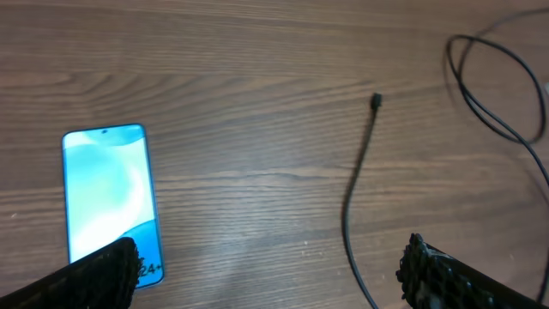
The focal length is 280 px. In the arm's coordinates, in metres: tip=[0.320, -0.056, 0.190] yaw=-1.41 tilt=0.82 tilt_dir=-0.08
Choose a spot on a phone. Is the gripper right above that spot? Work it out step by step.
Phone: pixel (111, 211)
Spot straight below the gripper: (222, 252)
Gap right in the picture: about -0.105 m
Gap up in the picture: about 0.033 m
Picture right, in the arm's axes = (cos(yaw), sin(yaw)) = (cos(-1.41), sin(-1.41)) = (0.160, -0.987)
Picture up, in the arm's axes = (-sin(yaw), cos(yaw)) = (0.987, 0.160)
Move = gap right * picture right + gap up * picture up = -0.105 * (0.160, -0.987) + 0.033 * (0.987, 0.160) = (0.016, 0.109) m
New position = tip + move = (0.320, -0.056) + (0.016, 0.109) = (0.336, 0.053) m
Length of the move = sqrt(0.016^2 + 0.109^2) = 0.110 m
Lined up (within 0.02 m)? 0.110 >= 0.02, so no
